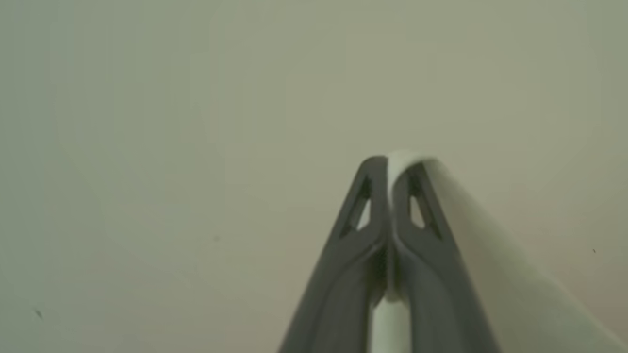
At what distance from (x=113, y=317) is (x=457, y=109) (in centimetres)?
29.1

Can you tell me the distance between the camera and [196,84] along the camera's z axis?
28.0cm

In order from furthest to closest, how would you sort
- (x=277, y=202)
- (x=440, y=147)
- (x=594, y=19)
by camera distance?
(x=277, y=202), (x=440, y=147), (x=594, y=19)

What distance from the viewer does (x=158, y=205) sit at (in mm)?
321

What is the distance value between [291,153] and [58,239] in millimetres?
206

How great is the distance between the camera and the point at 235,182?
28.4 cm

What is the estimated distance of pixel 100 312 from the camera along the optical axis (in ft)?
1.217

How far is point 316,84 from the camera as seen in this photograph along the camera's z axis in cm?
24.6

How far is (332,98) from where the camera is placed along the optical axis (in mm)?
244

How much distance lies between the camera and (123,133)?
1.052 feet

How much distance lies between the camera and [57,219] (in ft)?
1.200

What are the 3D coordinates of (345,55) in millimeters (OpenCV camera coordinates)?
(16, -62, 235)

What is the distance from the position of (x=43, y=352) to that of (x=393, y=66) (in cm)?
35.1

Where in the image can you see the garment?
(558,346)

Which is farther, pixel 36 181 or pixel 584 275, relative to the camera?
pixel 36 181

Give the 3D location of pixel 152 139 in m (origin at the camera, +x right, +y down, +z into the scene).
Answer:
(-0.097, -0.024, 0.309)

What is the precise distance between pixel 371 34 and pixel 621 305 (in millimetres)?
181

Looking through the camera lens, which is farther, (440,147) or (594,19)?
(440,147)
